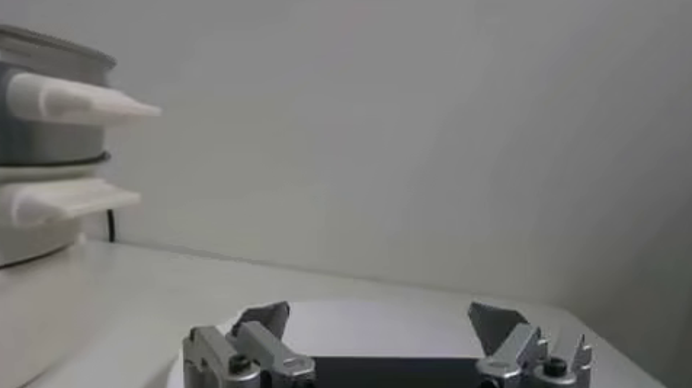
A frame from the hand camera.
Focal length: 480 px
With the gripper opened to 40mm, will the handle located at (51, 99) fit between the fingers?
A: No
B: Yes

B: Yes

Can you tell how far the handle located at (51, 99) is from the camera?
A: 249mm
B: 523mm
C: 1099mm

A: 249mm

